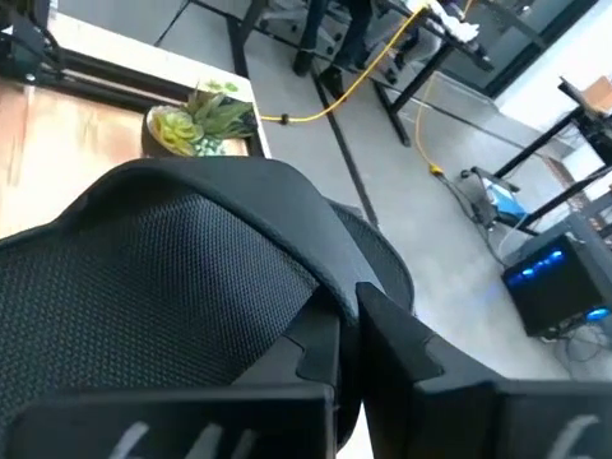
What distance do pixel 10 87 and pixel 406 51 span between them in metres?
3.239

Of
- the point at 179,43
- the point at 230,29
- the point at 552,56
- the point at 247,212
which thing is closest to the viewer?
the point at 247,212

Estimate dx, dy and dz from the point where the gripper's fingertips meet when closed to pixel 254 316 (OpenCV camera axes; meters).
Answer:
(-0.028, 0.009, 0.025)

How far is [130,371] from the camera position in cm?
11.4

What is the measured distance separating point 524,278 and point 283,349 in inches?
117.38

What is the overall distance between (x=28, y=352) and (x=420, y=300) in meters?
2.199

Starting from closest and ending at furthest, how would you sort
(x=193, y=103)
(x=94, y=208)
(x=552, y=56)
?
1. (x=94, y=208)
2. (x=193, y=103)
3. (x=552, y=56)

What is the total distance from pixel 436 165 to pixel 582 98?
1.038 metres

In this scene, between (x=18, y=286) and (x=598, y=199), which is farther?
(x=598, y=199)

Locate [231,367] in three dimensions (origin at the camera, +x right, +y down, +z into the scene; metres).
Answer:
(-0.022, 0.042, 0.124)

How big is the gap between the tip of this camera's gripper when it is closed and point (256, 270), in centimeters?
4.3

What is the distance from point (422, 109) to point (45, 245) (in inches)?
159.37

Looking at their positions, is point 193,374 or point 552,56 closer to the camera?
point 193,374

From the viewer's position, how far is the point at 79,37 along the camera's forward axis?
0.624 metres

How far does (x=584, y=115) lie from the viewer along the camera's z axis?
2.757 m

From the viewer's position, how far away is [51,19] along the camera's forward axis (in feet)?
1.992

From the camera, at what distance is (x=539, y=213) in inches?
120.62

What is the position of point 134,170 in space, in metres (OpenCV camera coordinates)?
(-0.049, -0.017, 0.118)

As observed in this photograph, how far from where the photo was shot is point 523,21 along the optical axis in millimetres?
4356

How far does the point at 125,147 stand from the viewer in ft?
1.827

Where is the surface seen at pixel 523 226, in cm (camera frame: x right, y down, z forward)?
(166.0, -2.4, 312.5)

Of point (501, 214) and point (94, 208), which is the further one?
point (501, 214)

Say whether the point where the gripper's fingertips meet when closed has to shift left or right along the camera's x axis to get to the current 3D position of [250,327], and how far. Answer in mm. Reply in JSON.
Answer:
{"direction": "left", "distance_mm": 29}

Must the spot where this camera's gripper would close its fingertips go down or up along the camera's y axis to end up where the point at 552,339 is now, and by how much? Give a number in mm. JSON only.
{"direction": "down", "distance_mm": 680}

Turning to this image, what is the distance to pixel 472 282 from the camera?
8.371 ft

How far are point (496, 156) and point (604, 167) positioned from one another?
5.110 ft

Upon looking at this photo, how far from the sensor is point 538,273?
2.605 metres
